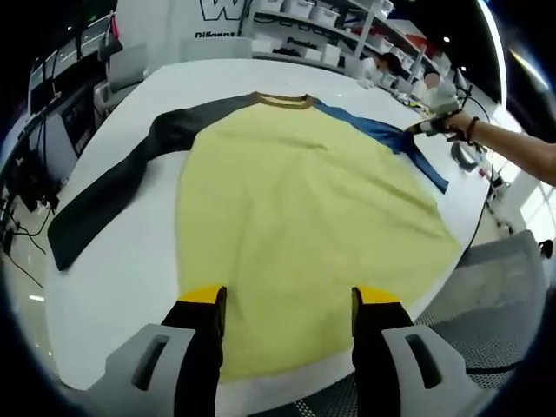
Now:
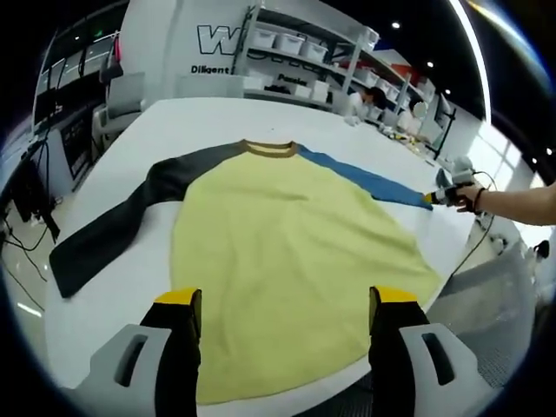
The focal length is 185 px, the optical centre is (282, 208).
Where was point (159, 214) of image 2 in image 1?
[164, 165]
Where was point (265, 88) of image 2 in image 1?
[274, 50]
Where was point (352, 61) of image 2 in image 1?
[365, 27]
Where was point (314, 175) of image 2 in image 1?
[331, 126]
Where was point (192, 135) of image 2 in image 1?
[200, 91]
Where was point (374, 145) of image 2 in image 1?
[389, 108]
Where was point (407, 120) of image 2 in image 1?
[422, 90]
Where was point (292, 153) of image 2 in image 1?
[307, 105]
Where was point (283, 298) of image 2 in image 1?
[304, 251]
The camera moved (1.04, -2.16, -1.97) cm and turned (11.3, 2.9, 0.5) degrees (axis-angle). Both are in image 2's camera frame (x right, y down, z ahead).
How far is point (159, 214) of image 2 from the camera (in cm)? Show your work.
Match in image 1: (164, 165)
Lens distortion: too large to triangulate
Depth by eye ~ 20.3 cm
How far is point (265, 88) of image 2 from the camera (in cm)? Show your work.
Match in image 1: (274, 50)
Lens distortion: too large to triangulate
Depth by eye ~ 193.3 cm
